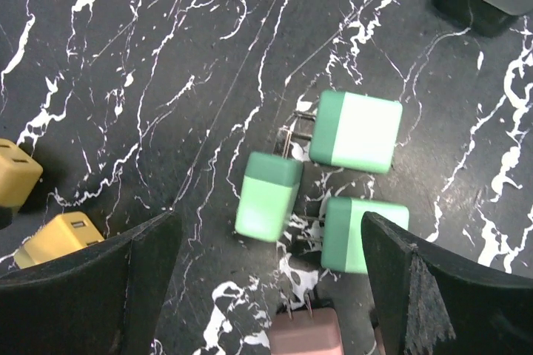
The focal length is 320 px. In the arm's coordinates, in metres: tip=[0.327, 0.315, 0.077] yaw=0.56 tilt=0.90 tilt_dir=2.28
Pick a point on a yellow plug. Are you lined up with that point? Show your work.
Yellow plug: at (69, 234)
Spot straight below the gripper: (278, 214)
Gap right in the picture ~ -0.142 m
Gap up in the picture ~ -0.016 m
Picture right, in the arm's axes = (cos(yaw), sin(yaw)) = (cos(0.56), sin(0.56)) = (0.847, 0.531)
Picture up, in the arm's axes = (-sin(yaw), cos(yaw)) = (-0.531, 0.847)
Move = gap right * picture right + gap up * picture up = -0.142 * (0.847, 0.531) + (-0.016) * (-0.531, 0.847) = (-0.112, -0.089) m
Goal = tip + move = (0.327, 0.315) + (-0.112, -0.089) = (0.215, 0.226) m
Distance to move = sqrt((-0.112)**2 + (-0.089)**2) = 0.143 m
Lined up (within 0.02 m)? 0.143 >= 0.02, so no
